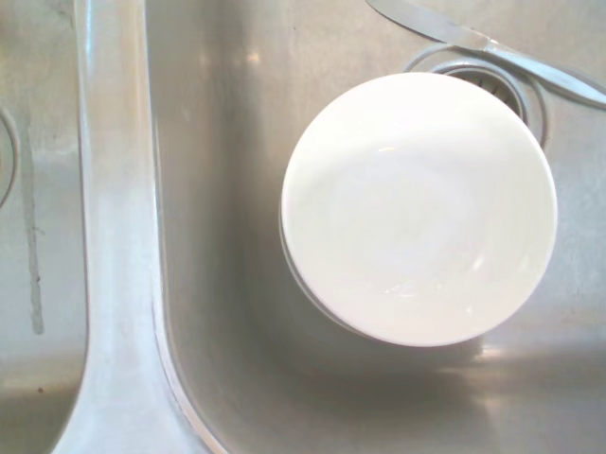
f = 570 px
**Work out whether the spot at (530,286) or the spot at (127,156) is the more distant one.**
Of the spot at (530,286) and the spot at (127,156), the one farther from the camera is the spot at (530,286).

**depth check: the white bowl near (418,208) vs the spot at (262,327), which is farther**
When the white bowl near (418,208) and the spot at (262,327) are compared by camera distance, the farther is the spot at (262,327).

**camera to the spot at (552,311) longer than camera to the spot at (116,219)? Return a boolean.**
True

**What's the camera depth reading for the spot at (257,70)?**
The camera is separated from the spot at (257,70) by 40.1 cm.

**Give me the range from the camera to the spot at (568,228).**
By my estimate, the spot at (568,228) is 39.7 cm from the camera.

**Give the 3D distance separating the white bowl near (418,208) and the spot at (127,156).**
Between the white bowl near (418,208) and the spot at (127,156), the distance is 17.0 cm.

